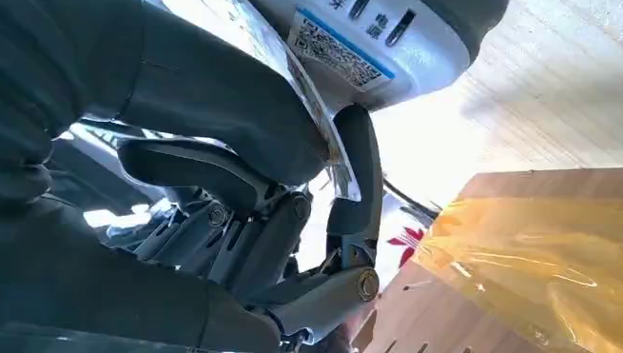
point <621, 246> distance to camera (centimeters)	10.1
point <553, 330> distance from point <609, 212> (centimeters)	3.8
depth to point <586, 283> (centimeters)	10.4
estimated depth of point <553, 330> (centimeters)	10.5
point <603, 341> depth (from camera) (centimeters)	9.0
point <578, 337> camera depth (centimeters)	9.6
point <609, 212> z distance from camera (centimeters)	11.3
